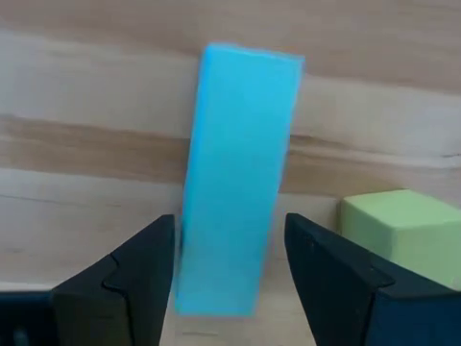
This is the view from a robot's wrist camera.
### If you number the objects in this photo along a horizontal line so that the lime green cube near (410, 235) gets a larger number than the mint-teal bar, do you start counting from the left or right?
left

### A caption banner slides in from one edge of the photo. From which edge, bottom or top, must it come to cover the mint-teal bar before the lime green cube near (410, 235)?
top

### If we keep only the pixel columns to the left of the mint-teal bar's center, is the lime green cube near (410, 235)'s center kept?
no

